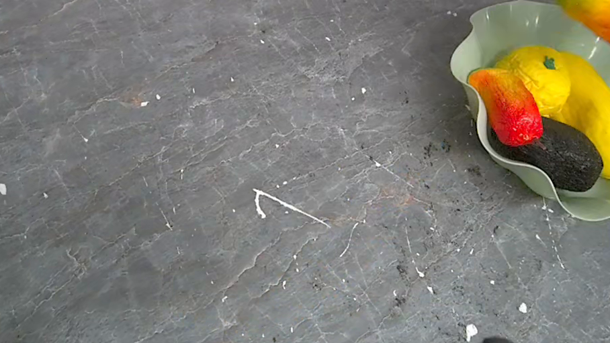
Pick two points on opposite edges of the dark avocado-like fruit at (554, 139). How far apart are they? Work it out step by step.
Actual size ≈ 4.2 cm
Edges: (538, 167), (564, 123)
Size in pixels = √((564 − 538)² + (167 − 123)²) = 51 px
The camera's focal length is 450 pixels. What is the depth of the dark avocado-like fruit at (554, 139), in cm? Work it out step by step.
Distance = focal length × actual size ÷ size in pixels = 450 × 4.2 ÷ 51 = 37.1 cm
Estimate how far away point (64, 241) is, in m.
0.341
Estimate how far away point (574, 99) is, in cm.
41.8
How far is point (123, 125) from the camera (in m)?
0.397
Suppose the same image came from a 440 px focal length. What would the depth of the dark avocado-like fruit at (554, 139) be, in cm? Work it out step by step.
Distance = focal length × actual size ÷ size in pixels = 440 × 4.2 ÷ 51 = 36.2 cm
